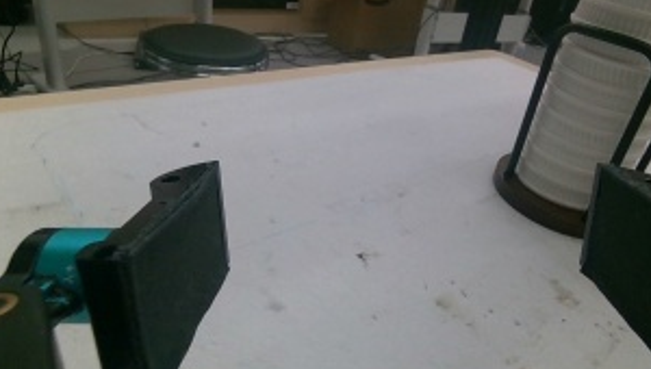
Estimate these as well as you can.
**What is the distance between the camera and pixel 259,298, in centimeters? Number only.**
22.9

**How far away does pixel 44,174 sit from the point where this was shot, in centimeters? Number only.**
29.3

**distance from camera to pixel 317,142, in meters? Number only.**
0.375

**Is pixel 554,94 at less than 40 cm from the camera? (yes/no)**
Yes.

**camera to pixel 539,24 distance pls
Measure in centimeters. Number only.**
373.0

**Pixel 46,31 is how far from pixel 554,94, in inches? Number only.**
67.6

